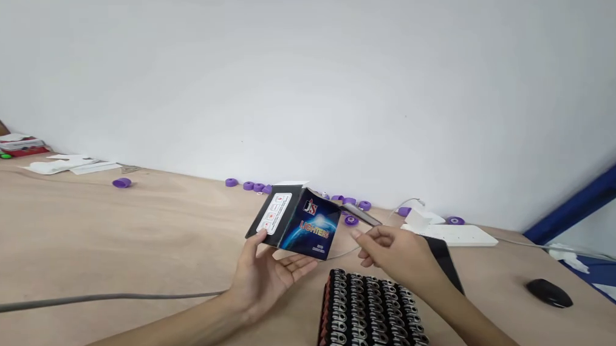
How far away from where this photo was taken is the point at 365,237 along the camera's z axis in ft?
0.845

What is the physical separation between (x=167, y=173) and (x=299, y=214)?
70.7 cm

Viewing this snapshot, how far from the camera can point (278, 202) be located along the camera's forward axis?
0.304m

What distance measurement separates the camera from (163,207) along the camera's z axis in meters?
0.521

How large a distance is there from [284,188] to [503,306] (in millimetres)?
477

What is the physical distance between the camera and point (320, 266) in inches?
15.24

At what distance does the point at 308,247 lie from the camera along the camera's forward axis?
0.915 feet

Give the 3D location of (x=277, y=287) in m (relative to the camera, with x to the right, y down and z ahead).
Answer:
(-0.043, 0.212, 0.254)

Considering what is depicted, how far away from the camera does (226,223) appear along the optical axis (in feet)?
1.577

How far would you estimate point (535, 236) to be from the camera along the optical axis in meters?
0.590

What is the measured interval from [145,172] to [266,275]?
0.760 m

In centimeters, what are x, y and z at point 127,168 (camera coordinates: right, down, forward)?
(-71.6, -2.2, 71.9)

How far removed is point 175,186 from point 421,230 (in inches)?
30.36

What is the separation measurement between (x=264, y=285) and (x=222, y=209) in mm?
352

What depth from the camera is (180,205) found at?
0.534m

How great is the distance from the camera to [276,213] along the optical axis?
0.946 feet

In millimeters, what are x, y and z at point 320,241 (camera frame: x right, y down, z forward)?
(21, 150, 305)
